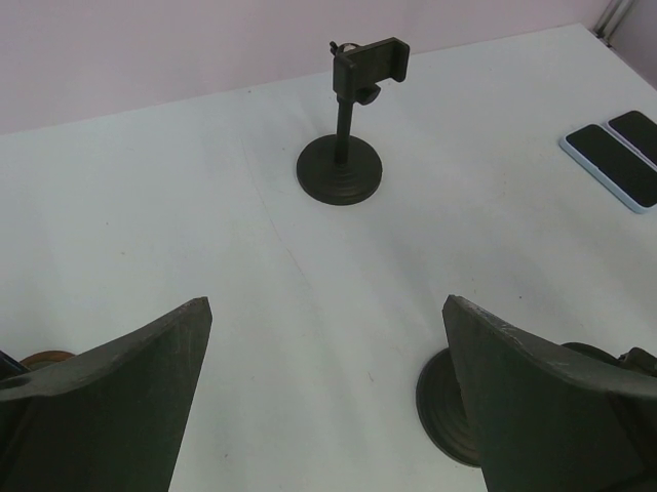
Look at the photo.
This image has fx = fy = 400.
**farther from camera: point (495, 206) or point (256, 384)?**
Point (495, 206).

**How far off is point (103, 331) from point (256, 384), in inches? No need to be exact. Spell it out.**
Seven inches.

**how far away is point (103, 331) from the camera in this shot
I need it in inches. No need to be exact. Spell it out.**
Sixteen inches.

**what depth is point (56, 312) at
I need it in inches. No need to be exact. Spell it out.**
Sixteen inches.

